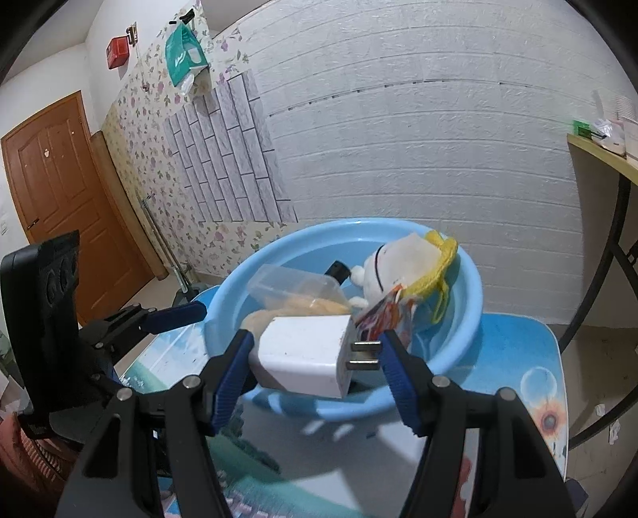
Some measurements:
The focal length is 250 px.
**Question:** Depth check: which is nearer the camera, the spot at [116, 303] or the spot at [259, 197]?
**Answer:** spot at [259, 197]

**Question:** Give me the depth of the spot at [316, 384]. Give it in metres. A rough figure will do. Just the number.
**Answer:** 0.10

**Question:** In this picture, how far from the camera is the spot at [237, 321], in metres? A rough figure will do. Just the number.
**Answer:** 0.24

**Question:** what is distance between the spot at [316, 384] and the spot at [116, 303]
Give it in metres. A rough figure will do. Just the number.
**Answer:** 2.33

